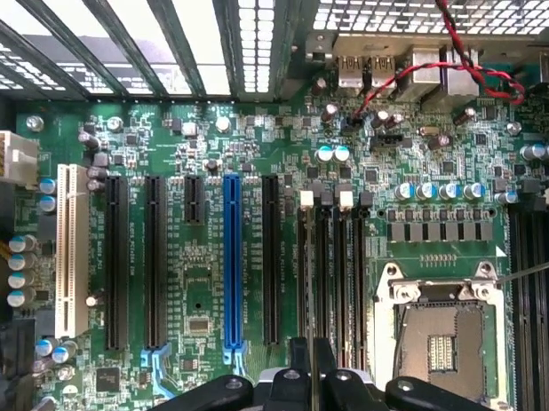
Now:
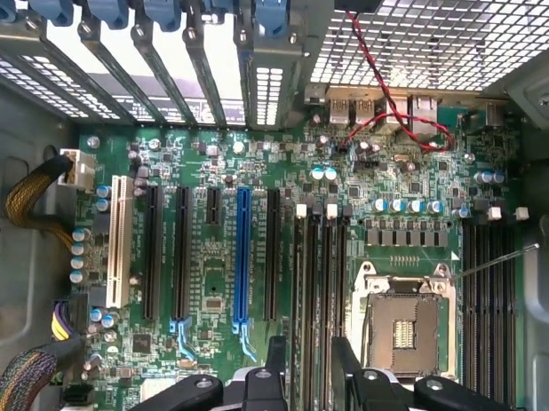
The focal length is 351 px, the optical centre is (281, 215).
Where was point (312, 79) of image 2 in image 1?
[315, 24]
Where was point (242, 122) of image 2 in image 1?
[227, 92]
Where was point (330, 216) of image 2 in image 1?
[343, 206]
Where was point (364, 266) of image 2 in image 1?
[388, 269]
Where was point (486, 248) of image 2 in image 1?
[539, 241]
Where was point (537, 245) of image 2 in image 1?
out of view
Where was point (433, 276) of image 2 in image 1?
[476, 278]
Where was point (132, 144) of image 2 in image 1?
[86, 124]
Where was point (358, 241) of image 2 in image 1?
[379, 238]
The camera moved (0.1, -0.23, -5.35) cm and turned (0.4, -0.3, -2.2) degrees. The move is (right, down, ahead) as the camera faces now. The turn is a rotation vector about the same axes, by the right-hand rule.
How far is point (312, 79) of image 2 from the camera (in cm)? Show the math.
In image 1: (315, 24)
Lens distortion: small
Corrected for the turn = (315, 24) rotated by (-0.4, 0.3, 2.2) degrees = (324, 29)
Shift in y = 29 - 79 = -50 px
Pixels from centre = 29 - 215 = -186 px
Depth = (focal length · move down - pixels from centre · move ahead) / shift = (351 · (-0.23) - (-186) · (-5.35)) / (-50) = (-80.73 - 995.1) / (-50) = -1075.83 / (-50) = 21.5 cm
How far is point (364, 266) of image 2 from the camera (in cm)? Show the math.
In image 1: (388, 269)
Lens distortion: small
Corrected for the turn = (388, 269) rotated by (-0.4, 0.3, 2.2) degrees = (388, 276)
Shift in x = 388 - 364 = 24 px
Pixels from centre = 388 - 281 = 107 px
Depth = (focal length · move right - pixels from centre · move ahead) / shift = (351 · 0.1 - 107 · (-5.35)) / 24 = (35.1 - (-572.45)) / 24 = 607.55 / 24 = 25.3 cm
